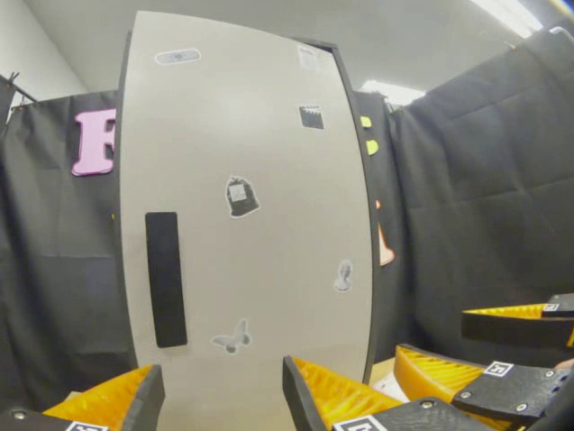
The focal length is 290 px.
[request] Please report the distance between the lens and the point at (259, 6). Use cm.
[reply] About 176.8 cm
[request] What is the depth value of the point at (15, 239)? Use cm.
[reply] About 68.9 cm
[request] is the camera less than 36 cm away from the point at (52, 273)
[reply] No
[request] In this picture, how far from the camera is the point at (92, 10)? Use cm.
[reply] About 136.4 cm
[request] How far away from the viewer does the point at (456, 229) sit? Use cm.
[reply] About 104.0 cm
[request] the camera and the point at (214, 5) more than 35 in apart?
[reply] Yes
